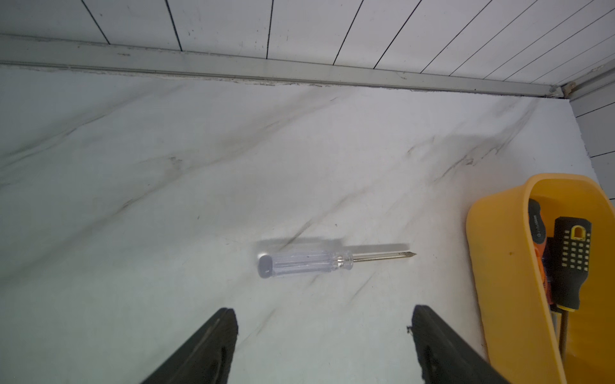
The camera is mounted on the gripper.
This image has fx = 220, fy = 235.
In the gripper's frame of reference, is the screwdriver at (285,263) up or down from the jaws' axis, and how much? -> down by 3.5 cm
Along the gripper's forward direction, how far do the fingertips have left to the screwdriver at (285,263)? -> around 6.5 cm
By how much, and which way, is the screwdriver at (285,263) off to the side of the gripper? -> left by 2.4 cm
